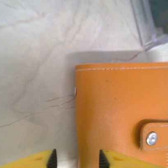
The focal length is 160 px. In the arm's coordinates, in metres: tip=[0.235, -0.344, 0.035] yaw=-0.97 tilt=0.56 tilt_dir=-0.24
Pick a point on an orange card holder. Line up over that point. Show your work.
Orange card holder: pixel (124, 110)
Where the gripper would land: (66, 147)
Error right in the picture ~ 0.033 m
Error up in the picture ~ 0.026 m
Picture right, in the arm's axes = (cos(yaw), sin(yaw)) = (cos(-0.97), sin(-0.97)) = (0.565, -0.825)
Picture up, in the arm's axes = (-sin(yaw), cos(yaw)) = (0.825, 0.565)
Move = error right * picture right + error up * picture up = 0.033 * (0.565, -0.825) + 0.026 * (0.825, 0.565) = (0.040, -0.013) m
New position = tip + move = (0.235, -0.344) + (0.040, -0.013) = (0.275, -0.357) m
Distance to move = sqrt(0.040**2 + (-0.013)**2) = 0.042 m
Already lined up (within 0.02 m)? 0.042 >= 0.02, so no
